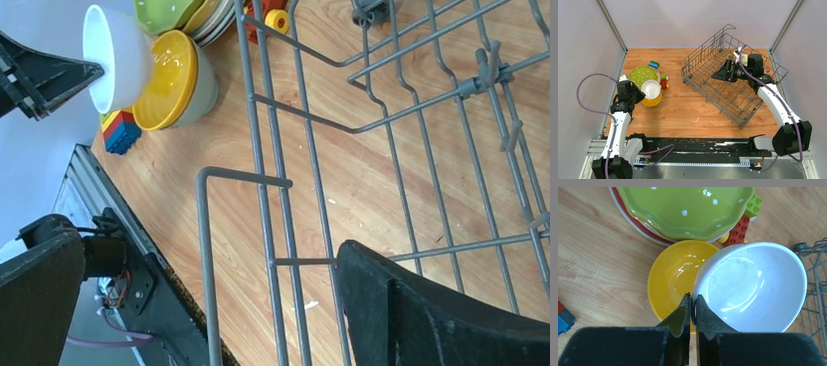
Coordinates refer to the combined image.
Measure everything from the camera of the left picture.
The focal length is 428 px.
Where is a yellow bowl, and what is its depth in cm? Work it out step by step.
Position in the image: (176, 76)
Opposite edges: (153, 129), (184, 34)
Apparent size = sqrt((184 - 153)^2 + (129 - 34)^2) = 100 px
True size: about 11.9 cm
Distance = focal length * true size / apparent size = 428 * 11.9 / 100 = 50.9 cm
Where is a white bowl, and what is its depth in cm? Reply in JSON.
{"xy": [118, 56], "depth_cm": 41.0}
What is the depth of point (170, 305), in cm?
57.5
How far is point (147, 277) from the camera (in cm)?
61.3
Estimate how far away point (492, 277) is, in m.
0.30
